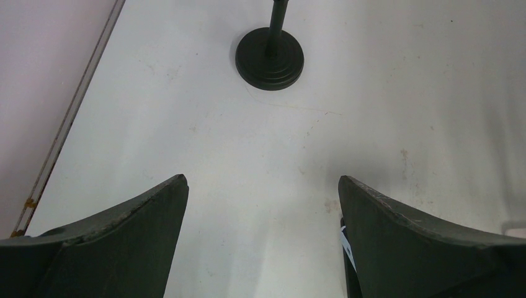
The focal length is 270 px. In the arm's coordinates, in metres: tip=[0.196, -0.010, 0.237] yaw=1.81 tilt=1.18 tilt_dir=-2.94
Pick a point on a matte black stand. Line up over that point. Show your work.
Matte black stand: pixel (269, 53)
Going straight down, the gripper lands at: (249, 211)
Error right in the picture ≈ 0.029 m
Error up in the picture ≈ 0.240 m
Picture right, in the arm's axes = (cos(yaw), sin(yaw)) = (cos(1.81), sin(1.81)) = (-0.237, 0.972)
Picture up, in the arm's axes = (-sin(yaw), cos(yaw)) = (-0.972, -0.237)
Move = error right * picture right + error up * picture up = 0.029 * (-0.237, 0.972) + 0.240 * (-0.972, -0.237) = (-0.240, -0.029) m
Target = tip + move = (0.196, -0.010) + (-0.240, -0.029) = (-0.044, -0.039) m
Length of the move = sqrt((-0.240)^2 + (-0.029)^2) = 0.242 m
Lined up to begin with (within 0.02 m)? 0.242 >= 0.02, so no
